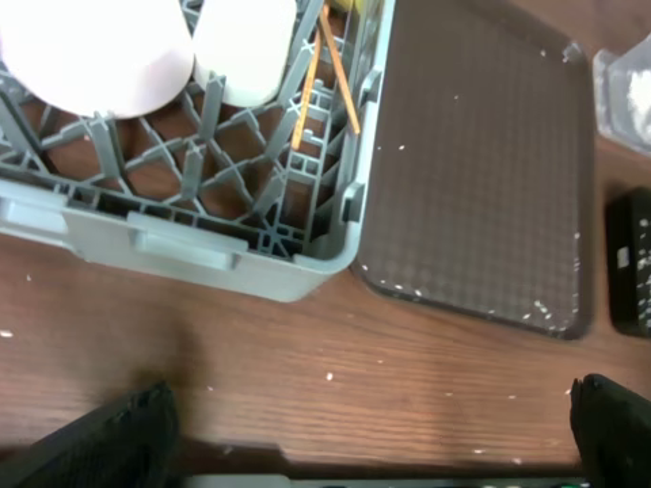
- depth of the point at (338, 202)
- Close to 321mm.
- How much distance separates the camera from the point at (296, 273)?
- Looks like 281mm.
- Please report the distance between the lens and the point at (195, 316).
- Its depth is about 343mm.
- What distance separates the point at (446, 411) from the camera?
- Approximately 389mm.
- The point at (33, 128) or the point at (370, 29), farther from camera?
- The point at (370, 29).
